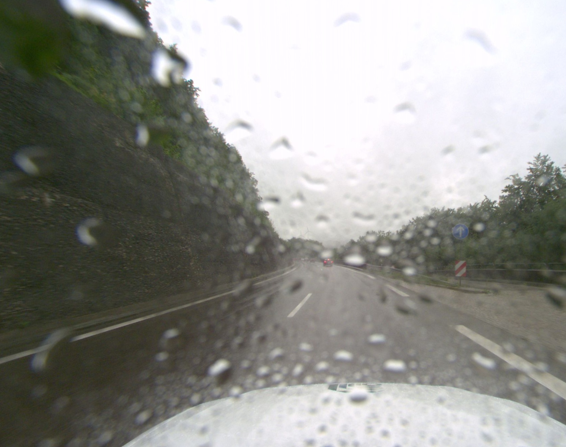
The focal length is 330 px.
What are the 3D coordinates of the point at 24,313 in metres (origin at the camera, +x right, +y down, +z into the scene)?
(-5.44, 2.00, 8.31)

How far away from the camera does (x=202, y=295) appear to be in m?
15.2

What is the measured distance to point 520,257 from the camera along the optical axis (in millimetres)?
25516

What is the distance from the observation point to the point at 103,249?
11424 millimetres

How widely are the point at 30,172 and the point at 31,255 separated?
7.69ft

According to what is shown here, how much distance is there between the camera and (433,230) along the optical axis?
14957 millimetres

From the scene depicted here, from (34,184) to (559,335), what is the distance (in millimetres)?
12723

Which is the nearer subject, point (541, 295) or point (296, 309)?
point (296, 309)

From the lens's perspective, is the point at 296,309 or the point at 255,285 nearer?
the point at 296,309

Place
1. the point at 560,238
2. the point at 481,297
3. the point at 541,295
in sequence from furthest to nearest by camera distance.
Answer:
the point at 560,238 > the point at 481,297 > the point at 541,295

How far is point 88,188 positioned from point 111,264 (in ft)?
8.14

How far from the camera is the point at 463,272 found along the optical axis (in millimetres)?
14169

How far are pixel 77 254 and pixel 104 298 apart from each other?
1.39 m

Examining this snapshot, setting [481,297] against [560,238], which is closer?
[481,297]

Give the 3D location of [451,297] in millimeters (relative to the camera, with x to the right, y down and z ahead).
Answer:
(8139, 3491, 14216)

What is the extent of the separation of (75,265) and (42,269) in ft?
3.07

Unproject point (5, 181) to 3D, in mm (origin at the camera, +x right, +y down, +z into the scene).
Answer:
(-6190, -855, 9277)

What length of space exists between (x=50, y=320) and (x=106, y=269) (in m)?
2.51

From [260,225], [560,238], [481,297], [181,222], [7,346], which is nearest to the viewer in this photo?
[7,346]

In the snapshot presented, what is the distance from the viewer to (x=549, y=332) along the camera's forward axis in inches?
211

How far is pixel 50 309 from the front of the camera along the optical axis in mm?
8903

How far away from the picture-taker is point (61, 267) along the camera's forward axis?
9700mm

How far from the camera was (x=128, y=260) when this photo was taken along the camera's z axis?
12527mm
